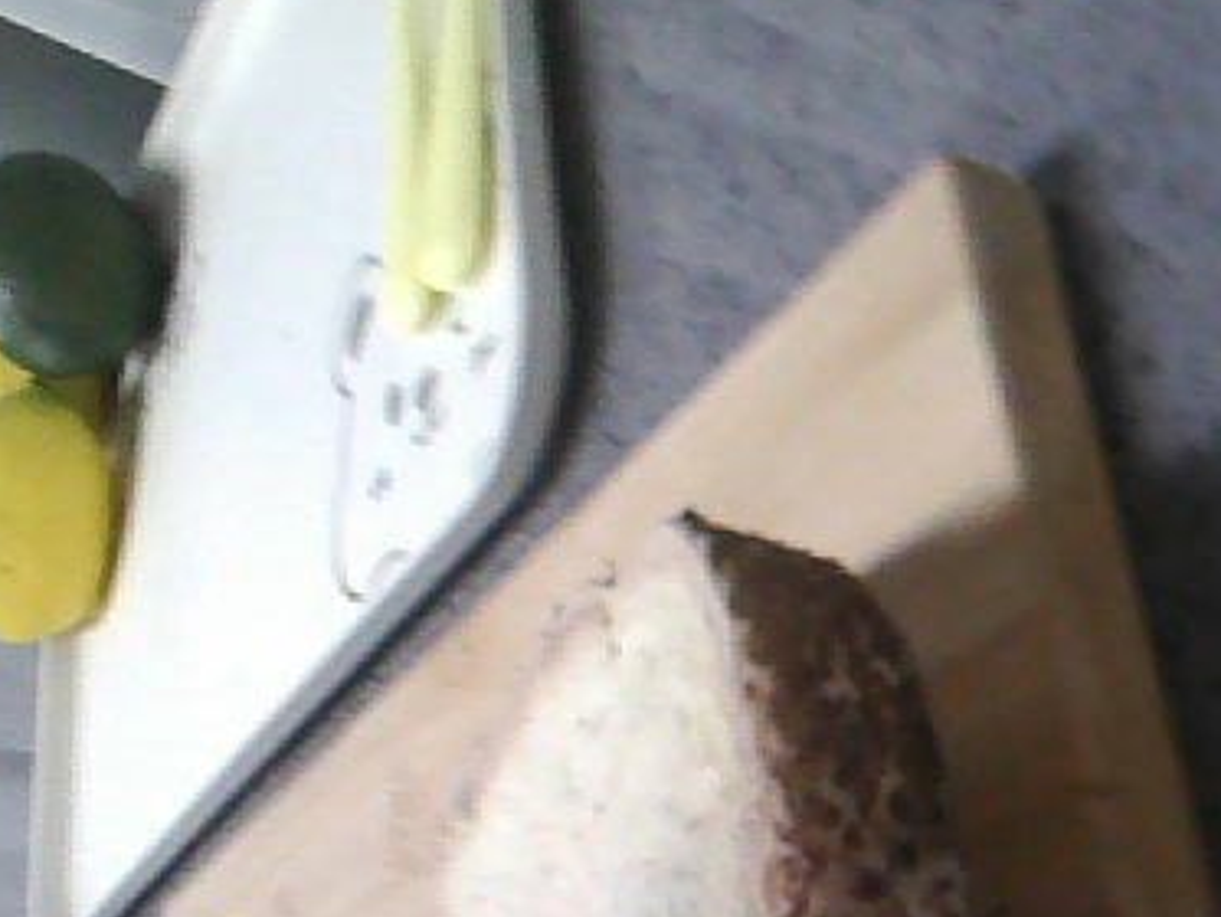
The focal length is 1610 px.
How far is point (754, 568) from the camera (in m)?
0.133
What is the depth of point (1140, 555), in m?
0.190
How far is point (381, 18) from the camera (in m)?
0.430
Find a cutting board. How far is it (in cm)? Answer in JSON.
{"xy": [898, 427], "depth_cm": 20.4}
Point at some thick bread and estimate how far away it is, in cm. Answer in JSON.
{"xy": [702, 853], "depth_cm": 15.1}
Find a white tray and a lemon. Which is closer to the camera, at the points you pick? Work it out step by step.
White tray: pixel (299, 509), depth ≈ 43.0 cm
Lemon: pixel (18, 519), depth ≈ 55.2 cm
Comparison: 43.0 < 55.2
Closer: white tray
